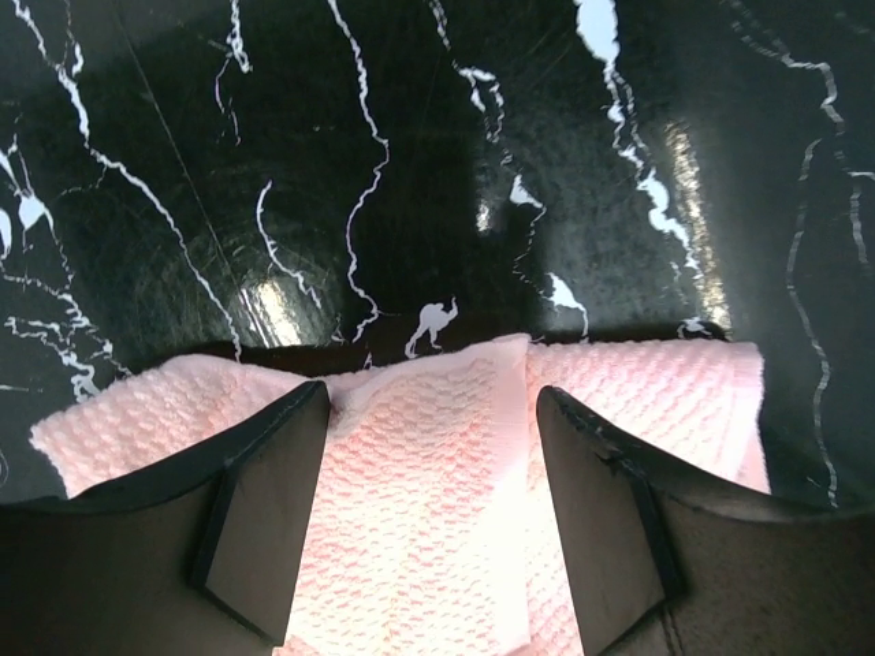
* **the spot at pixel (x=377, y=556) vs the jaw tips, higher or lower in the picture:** lower
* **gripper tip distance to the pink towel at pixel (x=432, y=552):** 5.6 cm
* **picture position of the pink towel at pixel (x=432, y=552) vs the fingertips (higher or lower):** lower
